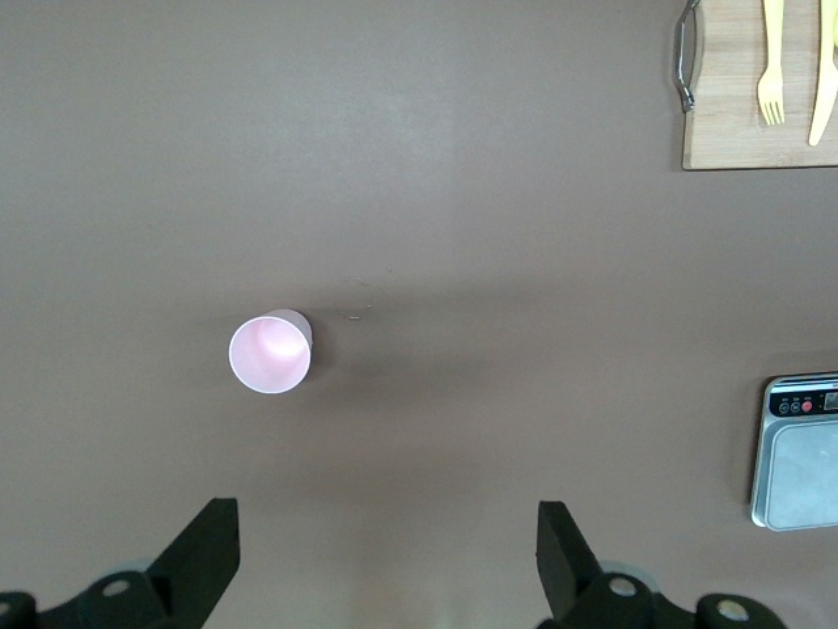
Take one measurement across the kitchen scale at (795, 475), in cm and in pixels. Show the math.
Real size ~ 19.7 cm
Opposite edges: (794, 376), (794, 530)
Size in pixels = 530 - 376 = 154 px
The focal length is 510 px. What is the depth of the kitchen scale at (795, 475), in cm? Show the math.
Distance = focal length * real size / size in pixels = 510 * 19.7 / 154 = 65.2 cm
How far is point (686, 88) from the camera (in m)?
0.527
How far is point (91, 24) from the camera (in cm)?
47.5
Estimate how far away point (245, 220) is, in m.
0.528
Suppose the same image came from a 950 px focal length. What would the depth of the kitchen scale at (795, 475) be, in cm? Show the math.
Distance = focal length * real size / size in pixels = 950 * 19.7 / 154 = 121.5 cm
